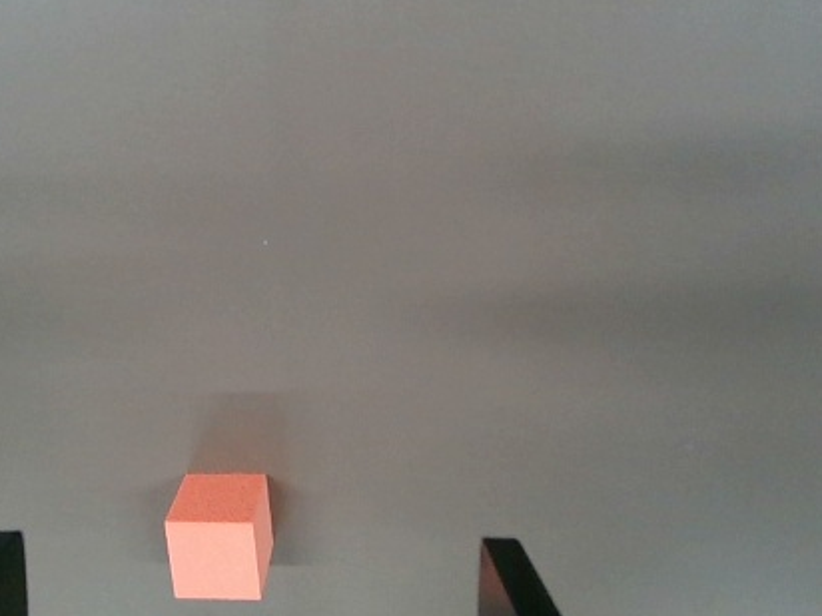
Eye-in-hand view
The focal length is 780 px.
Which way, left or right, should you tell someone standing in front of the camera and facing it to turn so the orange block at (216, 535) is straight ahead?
right
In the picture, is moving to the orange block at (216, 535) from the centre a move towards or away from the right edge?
away from
